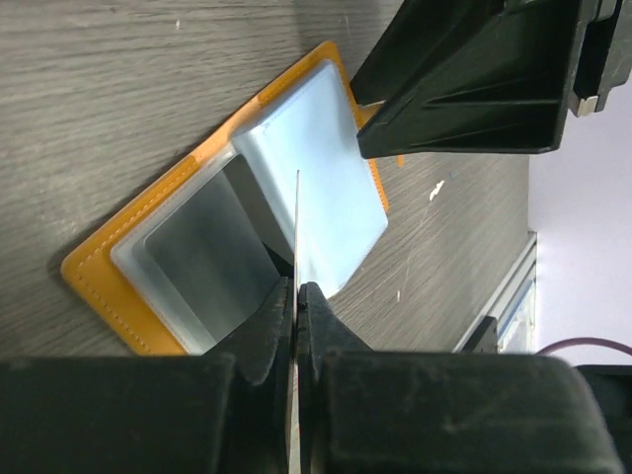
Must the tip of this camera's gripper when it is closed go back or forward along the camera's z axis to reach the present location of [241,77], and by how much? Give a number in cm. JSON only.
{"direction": "forward", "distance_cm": 2.0}

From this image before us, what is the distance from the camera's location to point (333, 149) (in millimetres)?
198

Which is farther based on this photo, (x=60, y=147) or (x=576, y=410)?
(x=60, y=147)

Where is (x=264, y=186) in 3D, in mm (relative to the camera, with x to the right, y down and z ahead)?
(-21, -21, 172)

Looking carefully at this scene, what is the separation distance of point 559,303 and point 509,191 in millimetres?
248

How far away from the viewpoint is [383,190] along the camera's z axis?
0.851 ft

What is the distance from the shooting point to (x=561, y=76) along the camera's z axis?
15.4cm

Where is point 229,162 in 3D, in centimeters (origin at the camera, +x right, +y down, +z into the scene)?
(-3.2, -2.8, 15.9)

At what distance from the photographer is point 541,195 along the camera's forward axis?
0.58 meters

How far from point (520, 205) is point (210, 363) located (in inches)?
22.40

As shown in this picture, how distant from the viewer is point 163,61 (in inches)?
5.58

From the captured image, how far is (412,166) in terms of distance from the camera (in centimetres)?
29.3

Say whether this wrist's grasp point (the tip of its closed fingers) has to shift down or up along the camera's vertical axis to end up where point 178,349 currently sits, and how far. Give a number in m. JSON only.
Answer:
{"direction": "down", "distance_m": 0.021}

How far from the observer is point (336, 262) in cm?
21.1

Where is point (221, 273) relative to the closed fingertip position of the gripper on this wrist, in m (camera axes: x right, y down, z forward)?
(-0.028, -0.005, 0.010)

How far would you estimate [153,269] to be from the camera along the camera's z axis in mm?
137

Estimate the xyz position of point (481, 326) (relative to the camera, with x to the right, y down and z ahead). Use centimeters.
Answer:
(17.0, 9.2, 44.3)

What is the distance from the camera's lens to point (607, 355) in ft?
2.00

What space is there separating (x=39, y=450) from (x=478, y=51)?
0.17 meters

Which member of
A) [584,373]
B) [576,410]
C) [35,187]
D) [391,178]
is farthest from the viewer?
[584,373]

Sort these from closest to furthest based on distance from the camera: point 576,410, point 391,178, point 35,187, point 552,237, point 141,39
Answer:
point 576,410 → point 35,187 → point 141,39 → point 391,178 → point 552,237

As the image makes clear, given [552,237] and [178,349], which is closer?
[178,349]

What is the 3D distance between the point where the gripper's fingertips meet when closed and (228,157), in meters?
0.06

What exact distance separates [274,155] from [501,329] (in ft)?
1.43

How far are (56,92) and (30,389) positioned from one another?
0.11 m

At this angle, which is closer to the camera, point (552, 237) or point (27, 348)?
point (27, 348)

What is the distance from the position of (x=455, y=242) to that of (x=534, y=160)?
0.893ft
